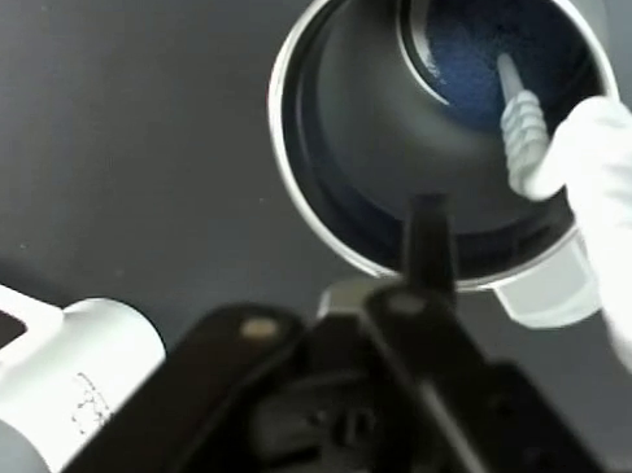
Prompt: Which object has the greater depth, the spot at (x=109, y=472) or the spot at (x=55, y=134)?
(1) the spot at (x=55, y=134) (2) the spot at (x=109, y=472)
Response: 1

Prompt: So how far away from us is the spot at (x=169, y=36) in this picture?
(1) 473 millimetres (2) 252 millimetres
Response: 1

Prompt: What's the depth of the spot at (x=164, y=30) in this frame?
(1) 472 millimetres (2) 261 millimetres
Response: 1

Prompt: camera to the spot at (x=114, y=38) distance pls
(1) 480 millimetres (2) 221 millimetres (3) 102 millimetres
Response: 1

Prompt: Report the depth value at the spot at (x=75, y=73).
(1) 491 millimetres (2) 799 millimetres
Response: 1

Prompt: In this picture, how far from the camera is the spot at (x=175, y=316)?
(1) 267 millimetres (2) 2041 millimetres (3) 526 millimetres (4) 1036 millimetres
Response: 3

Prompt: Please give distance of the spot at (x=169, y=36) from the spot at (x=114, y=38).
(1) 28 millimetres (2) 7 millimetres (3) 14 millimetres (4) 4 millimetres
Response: 1

